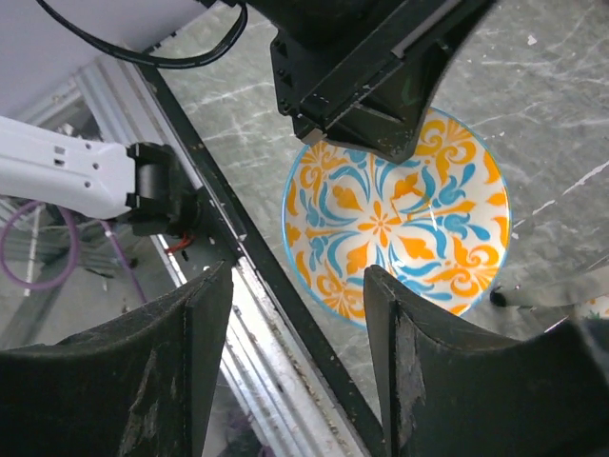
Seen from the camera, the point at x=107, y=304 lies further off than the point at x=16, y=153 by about 1051 millimetres.
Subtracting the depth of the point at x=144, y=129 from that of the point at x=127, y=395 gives -476 millimetres.
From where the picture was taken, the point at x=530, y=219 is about 442 millimetres away.
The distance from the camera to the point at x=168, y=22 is 567 millimetres.
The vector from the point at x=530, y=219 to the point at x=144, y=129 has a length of 529 millimetres.
